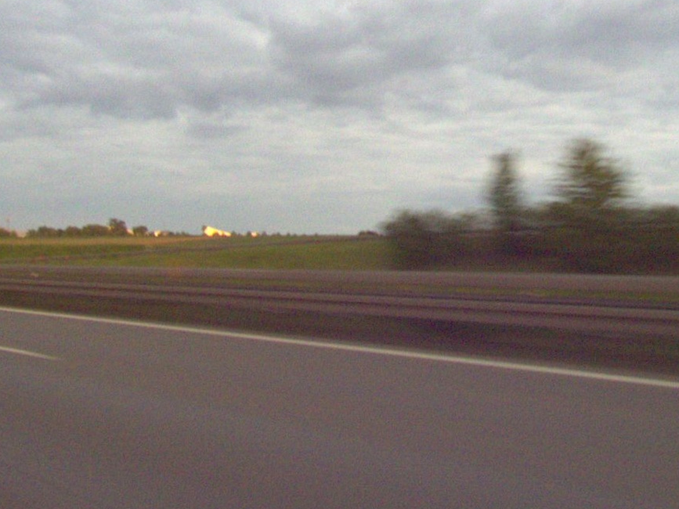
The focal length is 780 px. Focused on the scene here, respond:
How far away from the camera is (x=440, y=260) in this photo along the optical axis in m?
51.5

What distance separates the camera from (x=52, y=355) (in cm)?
1238

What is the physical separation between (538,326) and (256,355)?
13.8 ft

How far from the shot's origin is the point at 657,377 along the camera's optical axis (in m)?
9.23

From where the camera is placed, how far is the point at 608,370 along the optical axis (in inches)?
385

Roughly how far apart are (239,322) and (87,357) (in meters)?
5.12

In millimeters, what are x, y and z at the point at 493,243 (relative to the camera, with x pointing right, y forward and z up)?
(9569, 47493, 630)

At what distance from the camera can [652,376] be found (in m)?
9.26

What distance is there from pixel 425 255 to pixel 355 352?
38856 millimetres

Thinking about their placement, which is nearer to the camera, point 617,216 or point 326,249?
point 617,216

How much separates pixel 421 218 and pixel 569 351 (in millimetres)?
40090

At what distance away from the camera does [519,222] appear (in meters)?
45.1

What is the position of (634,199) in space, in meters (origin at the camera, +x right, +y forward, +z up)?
(16.06, 40.99, 2.92)

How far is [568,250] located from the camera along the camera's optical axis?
41558 mm

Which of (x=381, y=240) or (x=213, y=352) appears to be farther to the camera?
(x=381, y=240)

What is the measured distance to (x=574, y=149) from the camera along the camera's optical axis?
4200 cm

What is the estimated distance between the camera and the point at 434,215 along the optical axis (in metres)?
50.1

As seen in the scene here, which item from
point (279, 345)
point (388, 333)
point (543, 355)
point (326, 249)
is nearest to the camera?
point (543, 355)

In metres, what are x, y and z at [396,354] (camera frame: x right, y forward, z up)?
(0.89, 11.85, -1.47)

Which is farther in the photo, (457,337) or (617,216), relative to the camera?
(617,216)

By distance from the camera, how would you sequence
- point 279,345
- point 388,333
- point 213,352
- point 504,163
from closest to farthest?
point 213,352, point 279,345, point 388,333, point 504,163

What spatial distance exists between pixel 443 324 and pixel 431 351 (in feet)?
5.66

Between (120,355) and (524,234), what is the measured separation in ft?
118
